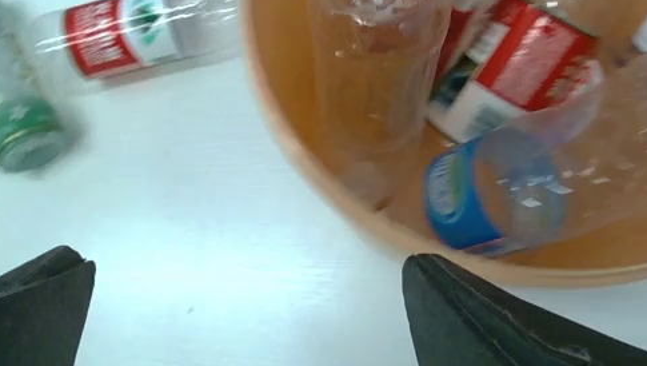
- Which is nearer in depth, pixel (490, 262) or pixel (367, 297)? Reply in plain English.
- It's pixel (490, 262).
- What's the distance to pixel (167, 195) from the camera position, in cm? Reply in plain English.
- It's 47.5 centimeters away.
- For this image, determine the depth of pixel (78, 46). (Unit: cm) Reply in plain English.
- I'd say 44.8 centimeters.
- Find the depth of pixel (118, 357). (Unit: cm) Reply in plain English.
- Maybe 45.0 centimeters.
